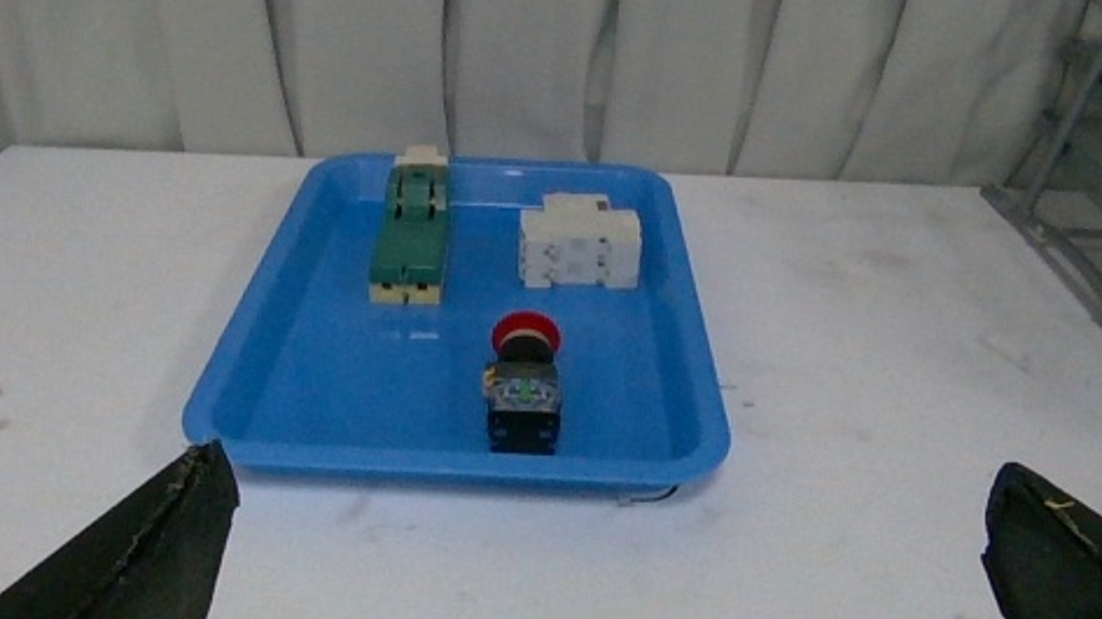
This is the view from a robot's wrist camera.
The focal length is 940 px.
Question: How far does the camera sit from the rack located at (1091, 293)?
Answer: Approx. 24.0 in

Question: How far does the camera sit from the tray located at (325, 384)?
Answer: Approx. 20.1 in

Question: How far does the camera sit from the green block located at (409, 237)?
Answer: Approx. 23.1 in

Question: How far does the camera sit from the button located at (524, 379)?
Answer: Approx. 18.3 in

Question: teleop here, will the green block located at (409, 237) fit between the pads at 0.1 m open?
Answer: Yes

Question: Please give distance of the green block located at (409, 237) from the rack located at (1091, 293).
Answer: Approx. 17.7 in

